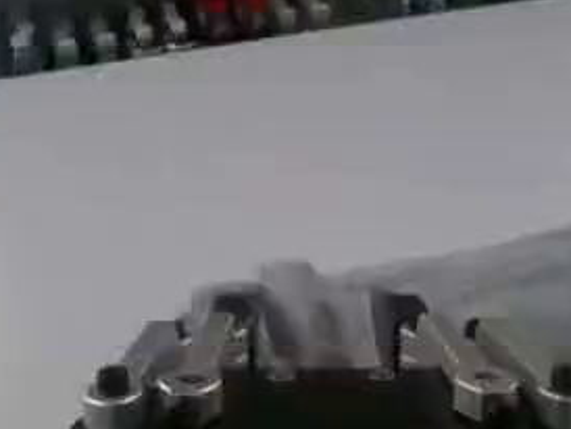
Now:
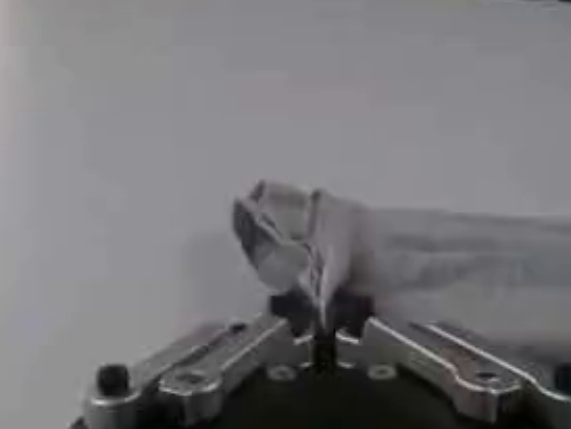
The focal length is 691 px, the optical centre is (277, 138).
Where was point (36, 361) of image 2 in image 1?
out of view
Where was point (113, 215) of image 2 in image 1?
[35, 358]
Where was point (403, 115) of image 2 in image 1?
[298, 174]
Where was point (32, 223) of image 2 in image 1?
out of view
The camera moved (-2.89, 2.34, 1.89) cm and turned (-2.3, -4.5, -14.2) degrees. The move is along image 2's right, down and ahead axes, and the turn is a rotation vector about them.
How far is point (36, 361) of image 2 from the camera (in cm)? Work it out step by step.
Same point in image 1: out of view, so can't triangulate
Estimated depth ≈ 20.0 cm
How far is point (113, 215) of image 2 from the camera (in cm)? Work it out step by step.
Same point in image 1: (35, 358)
Lens distortion: small
With the camera's turn undone = (35, 358) rotated by (2.3, 4.5, 14.2) degrees = (55, 266)
Shift in x = 55 - 113 = -58 px
Pixels from centre = 55 - 277 = -222 px
Depth = (focal length · move right - pixels from centre · move ahead) / shift = (691 · (-2.89) - (-222) · 1.89) / (-58) = (-1996.99 - (-419.58)) / (-58) = -1577.41 / (-58) = 27.2 cm
